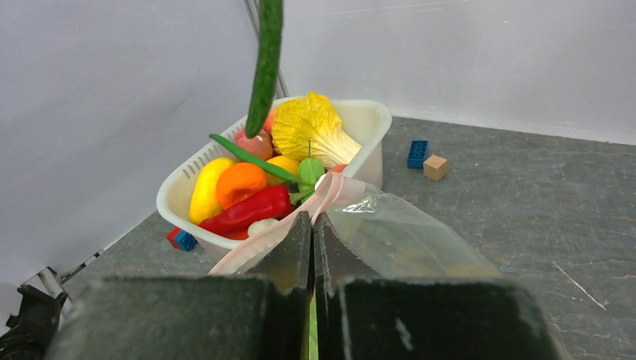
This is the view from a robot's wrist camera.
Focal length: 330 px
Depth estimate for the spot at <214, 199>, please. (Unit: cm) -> Approximately 50 centimetres.
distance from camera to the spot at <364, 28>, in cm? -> Approximately 72 centimetres.
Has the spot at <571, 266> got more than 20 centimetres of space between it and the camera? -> Yes.
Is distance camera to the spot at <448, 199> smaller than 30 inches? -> Yes.
